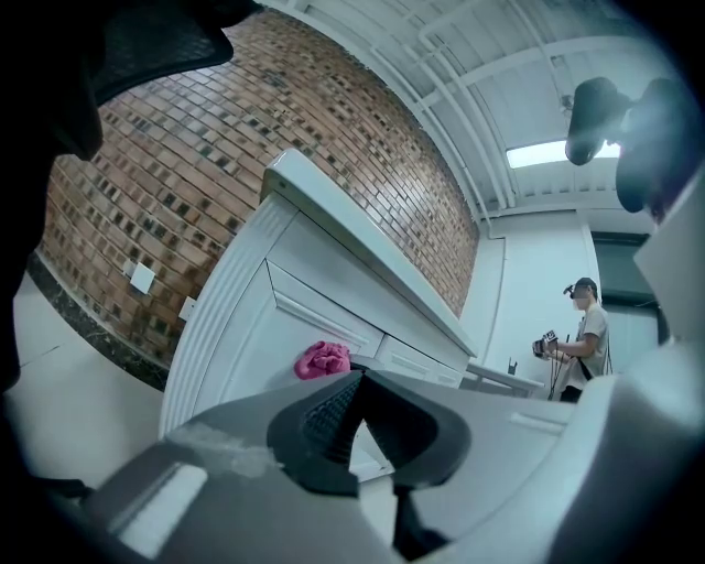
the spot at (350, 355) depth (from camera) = 28 cm.
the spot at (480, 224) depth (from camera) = 202 cm.
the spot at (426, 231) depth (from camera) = 119 cm.
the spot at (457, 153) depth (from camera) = 130 cm.
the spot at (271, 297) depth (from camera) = 22 cm.
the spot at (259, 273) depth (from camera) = 21 cm.
